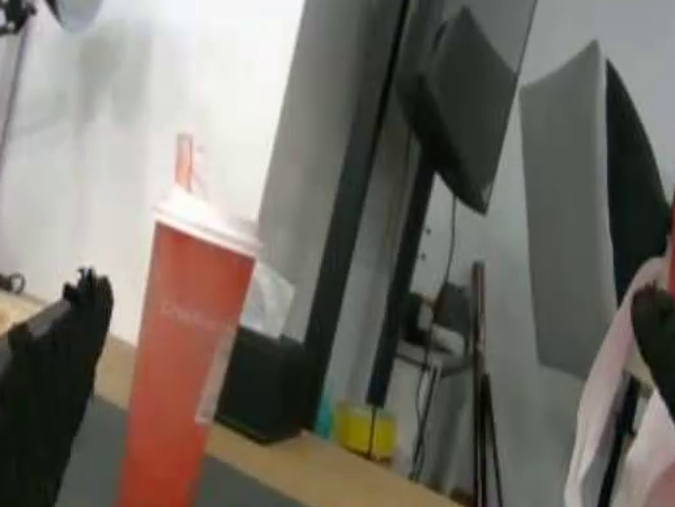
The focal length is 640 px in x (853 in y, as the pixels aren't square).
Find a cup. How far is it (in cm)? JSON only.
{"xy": [205, 250], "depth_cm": 44.4}
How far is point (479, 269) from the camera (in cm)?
278.9
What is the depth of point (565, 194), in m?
1.78
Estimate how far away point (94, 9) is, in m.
0.99
